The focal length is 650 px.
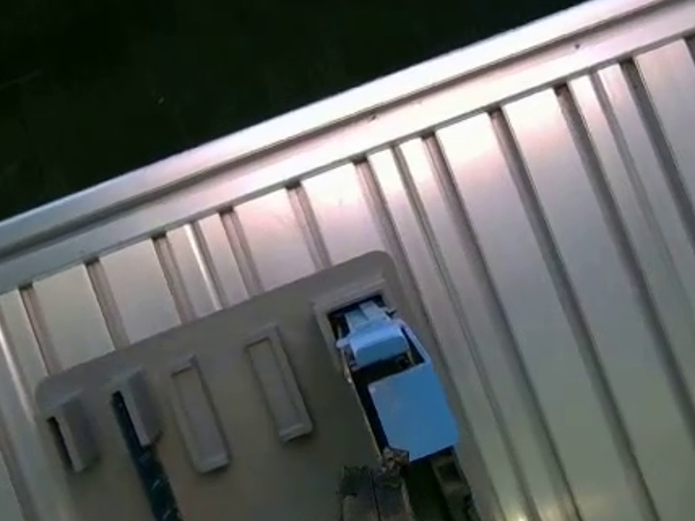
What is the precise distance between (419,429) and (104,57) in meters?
1.136

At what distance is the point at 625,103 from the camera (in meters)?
0.357

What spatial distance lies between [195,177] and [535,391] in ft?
0.722

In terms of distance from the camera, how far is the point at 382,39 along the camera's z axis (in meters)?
1.162

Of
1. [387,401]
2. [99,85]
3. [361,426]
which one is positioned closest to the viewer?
[387,401]

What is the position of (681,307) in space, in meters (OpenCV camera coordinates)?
(0.183, 0.026, 0.359)

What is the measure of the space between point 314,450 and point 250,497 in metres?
0.042

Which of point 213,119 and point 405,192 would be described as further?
point 213,119

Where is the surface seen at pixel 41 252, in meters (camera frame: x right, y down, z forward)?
(-0.169, -0.005, 0.349)

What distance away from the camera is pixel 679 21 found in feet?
1.171

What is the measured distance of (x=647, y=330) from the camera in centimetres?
35.9

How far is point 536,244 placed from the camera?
1.170 feet

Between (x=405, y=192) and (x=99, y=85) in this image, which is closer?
(x=405, y=192)

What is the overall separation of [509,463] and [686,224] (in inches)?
6.45

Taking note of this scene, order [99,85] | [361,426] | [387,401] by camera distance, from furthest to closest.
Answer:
1. [99,85]
2. [361,426]
3. [387,401]

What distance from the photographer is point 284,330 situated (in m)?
0.345

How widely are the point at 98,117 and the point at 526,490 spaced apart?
1036 mm

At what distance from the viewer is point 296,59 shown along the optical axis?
1156mm

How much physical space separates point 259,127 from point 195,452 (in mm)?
175

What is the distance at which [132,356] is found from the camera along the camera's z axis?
1.130 ft

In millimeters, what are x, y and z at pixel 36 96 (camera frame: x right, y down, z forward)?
(-569, -300, 1143)

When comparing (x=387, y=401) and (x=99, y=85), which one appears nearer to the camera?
(x=387, y=401)

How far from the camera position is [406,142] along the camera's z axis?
355mm
